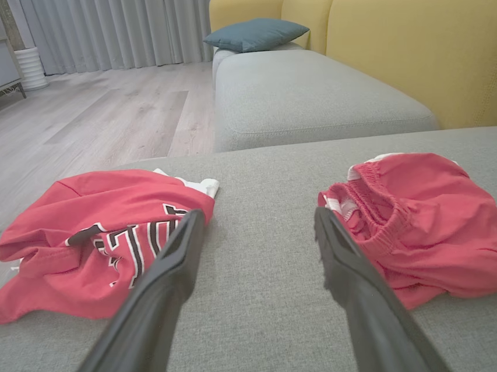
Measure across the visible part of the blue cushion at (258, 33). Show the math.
Actual size: about 63.7 cm
Endpoints: (204, 39), (308, 29)
Apparent size = sqrt((308 - 204)^2 + (39 - 29)^2) = 104 px
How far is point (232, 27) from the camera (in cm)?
171.2
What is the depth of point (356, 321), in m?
0.070
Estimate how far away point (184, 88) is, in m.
2.423
